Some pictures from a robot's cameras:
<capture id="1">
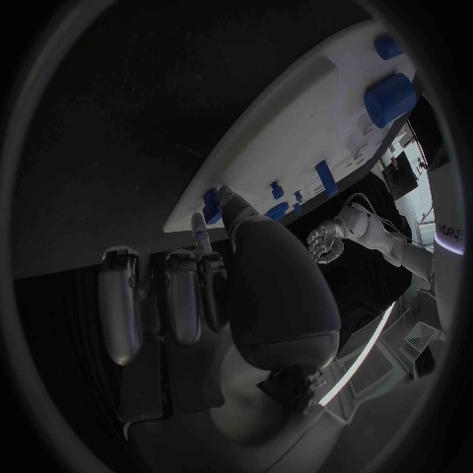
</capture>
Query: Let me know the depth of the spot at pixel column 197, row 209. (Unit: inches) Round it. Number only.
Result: 6
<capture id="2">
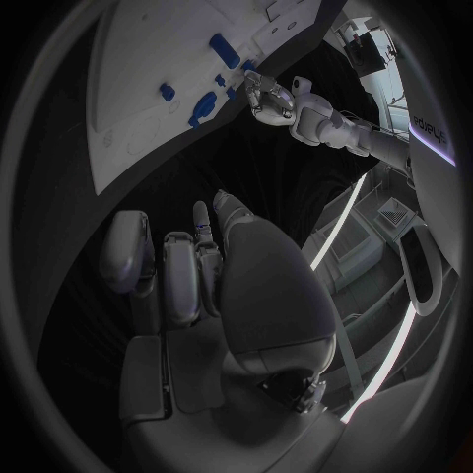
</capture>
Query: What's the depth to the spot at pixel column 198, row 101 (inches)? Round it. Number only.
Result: 8
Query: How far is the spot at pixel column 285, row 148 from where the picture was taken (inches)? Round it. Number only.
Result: 32
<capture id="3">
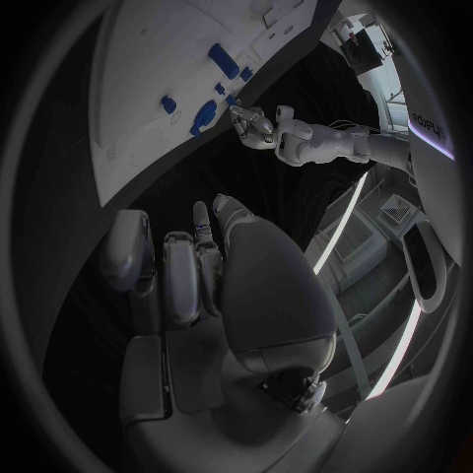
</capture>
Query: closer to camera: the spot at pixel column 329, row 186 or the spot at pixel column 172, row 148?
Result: spot at pixel column 172, row 148
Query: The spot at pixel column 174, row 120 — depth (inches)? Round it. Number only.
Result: 7
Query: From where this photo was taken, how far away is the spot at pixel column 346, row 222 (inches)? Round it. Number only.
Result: 54
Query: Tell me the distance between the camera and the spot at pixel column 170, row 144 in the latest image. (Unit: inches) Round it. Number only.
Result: 9
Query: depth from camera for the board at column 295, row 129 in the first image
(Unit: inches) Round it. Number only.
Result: 3
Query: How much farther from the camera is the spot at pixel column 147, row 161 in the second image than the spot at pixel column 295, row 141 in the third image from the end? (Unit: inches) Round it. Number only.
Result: 6
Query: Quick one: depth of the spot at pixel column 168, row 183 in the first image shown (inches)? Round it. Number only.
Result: 4
